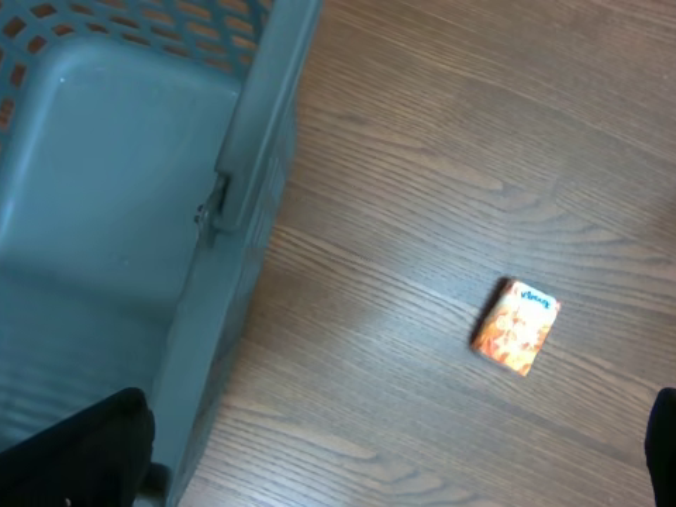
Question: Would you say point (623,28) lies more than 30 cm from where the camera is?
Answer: Yes

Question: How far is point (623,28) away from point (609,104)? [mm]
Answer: ~81 mm

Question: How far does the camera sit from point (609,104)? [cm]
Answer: ~43.3 cm

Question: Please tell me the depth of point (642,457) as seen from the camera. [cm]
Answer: ~8.1 cm

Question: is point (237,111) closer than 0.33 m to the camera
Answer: Yes

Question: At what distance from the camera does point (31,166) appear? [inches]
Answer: ~16.7 in

